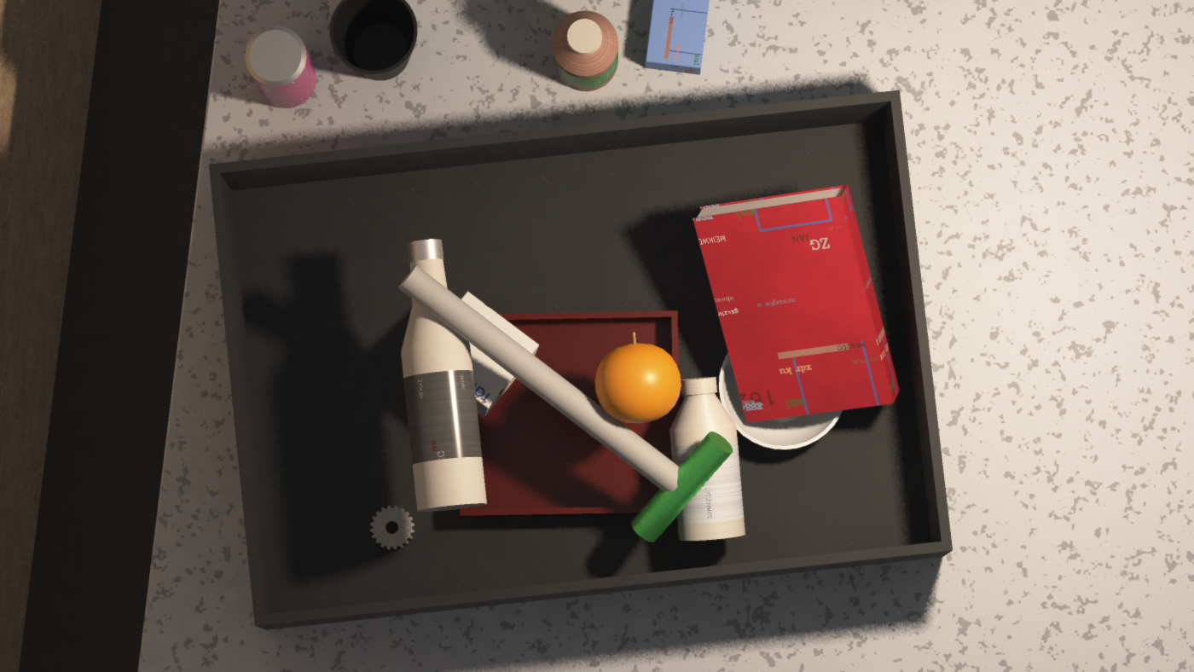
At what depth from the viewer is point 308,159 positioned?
3810mm

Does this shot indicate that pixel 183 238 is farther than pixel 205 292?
Yes

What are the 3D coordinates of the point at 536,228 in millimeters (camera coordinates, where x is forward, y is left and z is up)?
(3921, 53, 96)

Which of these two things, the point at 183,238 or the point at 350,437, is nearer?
the point at 350,437

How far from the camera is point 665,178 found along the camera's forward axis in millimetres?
3924

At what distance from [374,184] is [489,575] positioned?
0.362 meters

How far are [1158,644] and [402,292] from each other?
0.736 m

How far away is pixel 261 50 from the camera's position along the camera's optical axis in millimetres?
3805

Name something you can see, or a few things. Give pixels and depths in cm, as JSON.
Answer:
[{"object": "hammer", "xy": [579, 408], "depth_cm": 378.7}, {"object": "can", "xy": [281, 66], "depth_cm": 380.4}]

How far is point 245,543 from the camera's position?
3.899 metres

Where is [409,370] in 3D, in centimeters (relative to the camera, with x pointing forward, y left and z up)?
(378.5, 16.0, -3.0)

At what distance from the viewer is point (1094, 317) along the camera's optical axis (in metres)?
3.913

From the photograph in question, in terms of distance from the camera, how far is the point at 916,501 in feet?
12.779

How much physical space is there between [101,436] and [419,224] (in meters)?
0.785

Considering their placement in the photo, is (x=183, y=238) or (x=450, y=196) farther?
(x=183, y=238)

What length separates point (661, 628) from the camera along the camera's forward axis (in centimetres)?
388.9

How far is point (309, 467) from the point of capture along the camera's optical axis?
3902 millimetres

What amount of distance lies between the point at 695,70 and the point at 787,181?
0.421 feet
